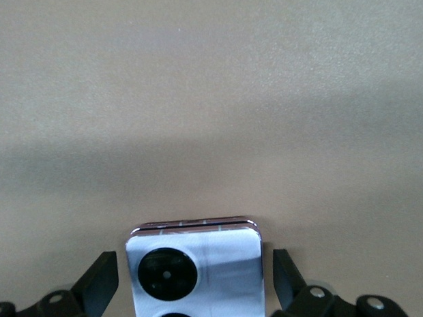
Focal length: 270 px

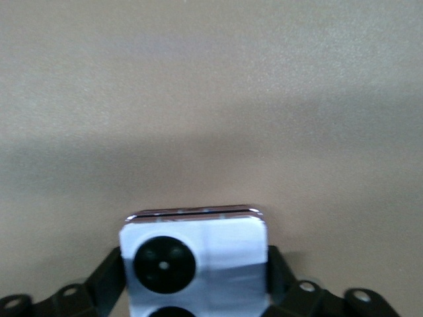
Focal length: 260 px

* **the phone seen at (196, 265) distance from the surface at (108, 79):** 10.2 cm.
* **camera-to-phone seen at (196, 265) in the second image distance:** 12.5 cm.
